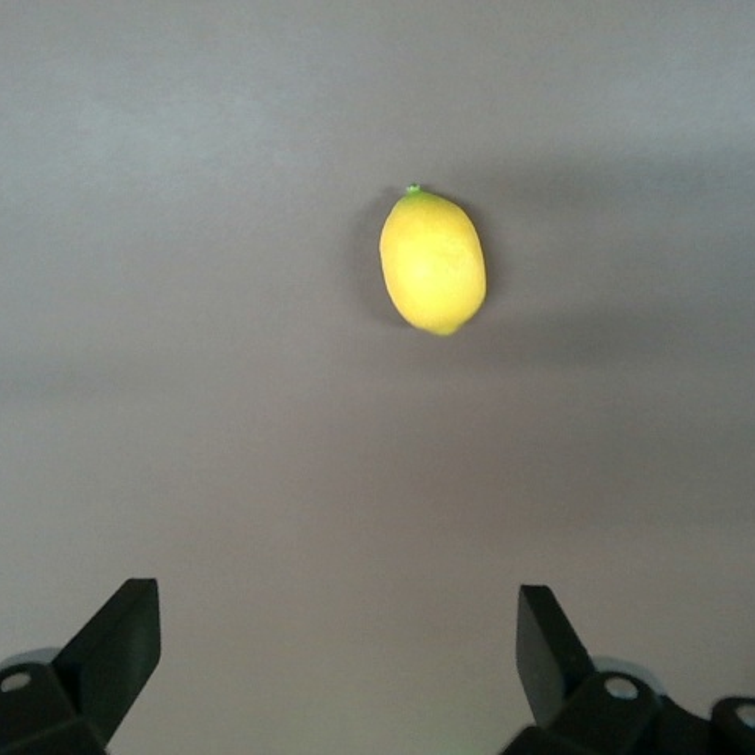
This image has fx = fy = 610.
Would you mind estimating how wide the lemon at (430, 247) is, in cm? 6.1cm.
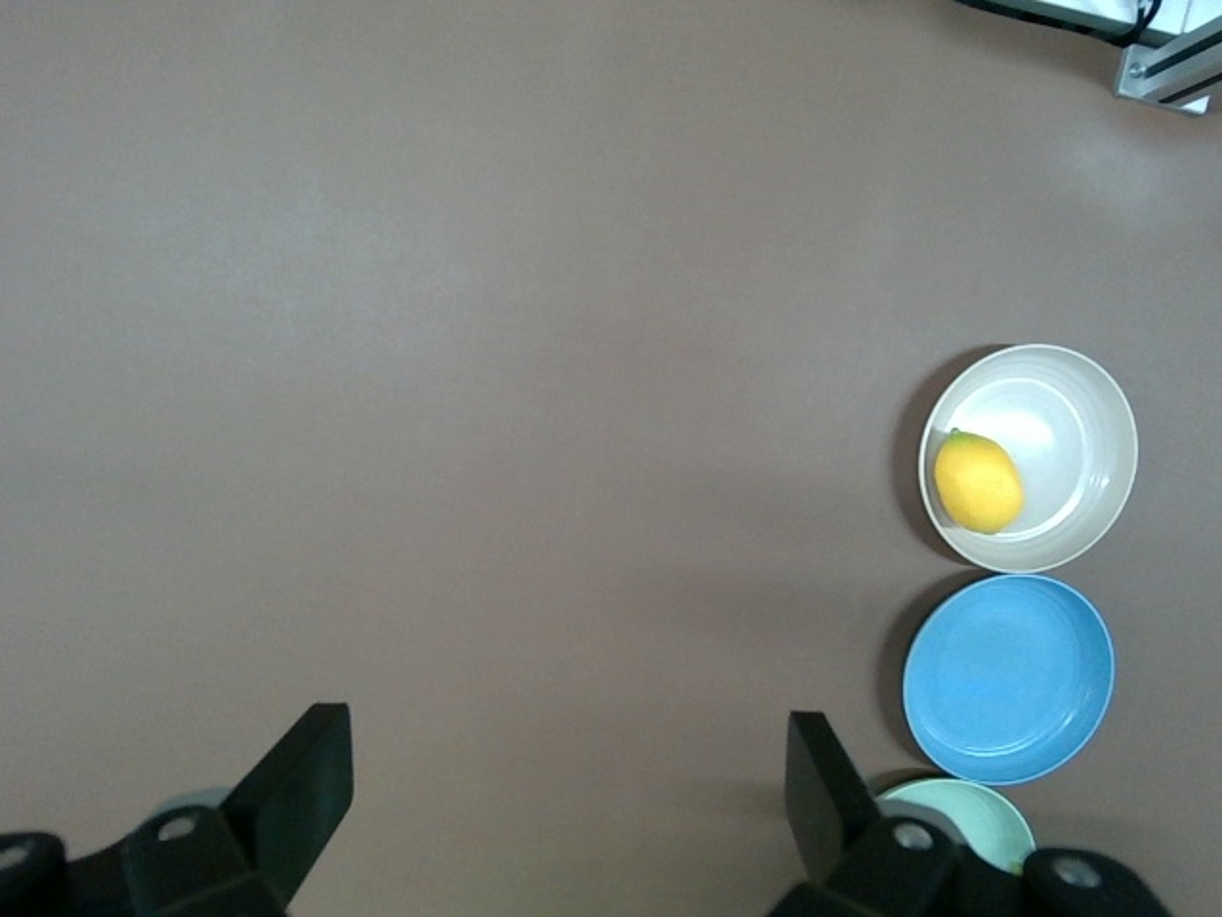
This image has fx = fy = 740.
Would you mind estimating how wide the blue plate at (1012, 663) is, in cm? 19.6cm.
